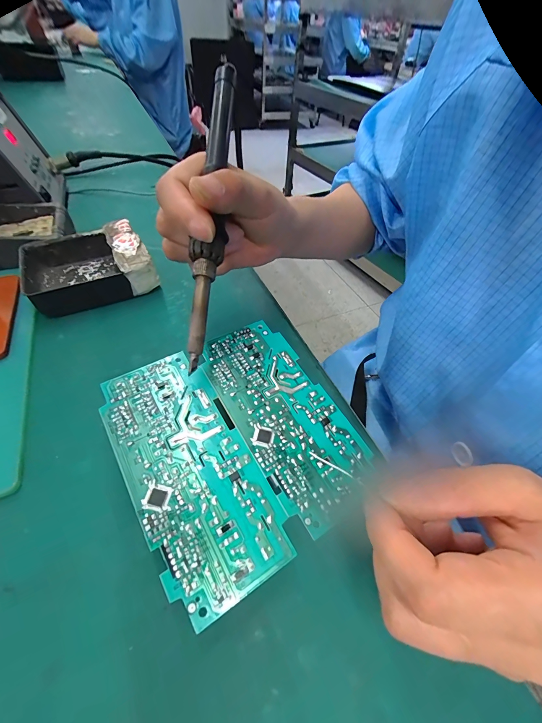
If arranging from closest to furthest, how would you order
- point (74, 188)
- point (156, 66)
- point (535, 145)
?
1. point (535, 145)
2. point (74, 188)
3. point (156, 66)

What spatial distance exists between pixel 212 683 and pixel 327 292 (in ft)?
4.50

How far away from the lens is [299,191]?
195.3cm

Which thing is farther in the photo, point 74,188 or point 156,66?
point 156,66

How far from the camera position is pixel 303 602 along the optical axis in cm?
14.4

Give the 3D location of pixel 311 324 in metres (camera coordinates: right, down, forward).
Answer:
(0.171, -0.156, 1.295)

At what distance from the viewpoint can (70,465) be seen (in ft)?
0.58

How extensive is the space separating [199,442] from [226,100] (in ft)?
0.68

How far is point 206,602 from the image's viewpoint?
131 mm

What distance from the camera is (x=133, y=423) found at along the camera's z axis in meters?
0.17

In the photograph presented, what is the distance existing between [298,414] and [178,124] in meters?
1.77

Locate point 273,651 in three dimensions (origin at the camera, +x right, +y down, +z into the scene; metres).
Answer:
(0.001, 0.125, 0.133)

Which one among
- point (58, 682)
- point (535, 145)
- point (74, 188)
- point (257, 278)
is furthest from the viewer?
point (74, 188)

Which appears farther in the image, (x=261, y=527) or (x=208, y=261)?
(x=208, y=261)

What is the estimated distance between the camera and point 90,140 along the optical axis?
0.60m

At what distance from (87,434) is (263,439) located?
0.373 feet

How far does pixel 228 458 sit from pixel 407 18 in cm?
228.7

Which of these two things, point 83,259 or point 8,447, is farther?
point 83,259

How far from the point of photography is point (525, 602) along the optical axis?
0.09m

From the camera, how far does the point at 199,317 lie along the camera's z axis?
0.17 meters

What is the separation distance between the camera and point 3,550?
0.491ft

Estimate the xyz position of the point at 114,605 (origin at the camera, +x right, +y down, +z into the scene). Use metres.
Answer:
(-0.069, 0.108, 0.137)

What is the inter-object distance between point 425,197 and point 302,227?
0.10 metres
